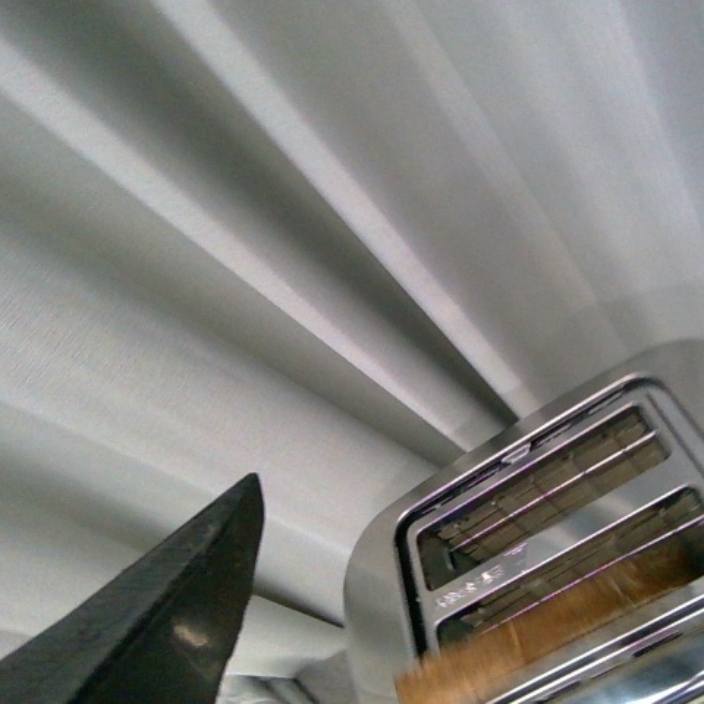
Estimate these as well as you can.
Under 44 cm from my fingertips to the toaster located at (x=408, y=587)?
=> Yes
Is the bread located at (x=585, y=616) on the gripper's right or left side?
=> right
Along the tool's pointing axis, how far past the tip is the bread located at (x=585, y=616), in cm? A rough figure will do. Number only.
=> 8
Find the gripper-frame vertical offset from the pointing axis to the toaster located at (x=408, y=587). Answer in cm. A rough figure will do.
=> down 18
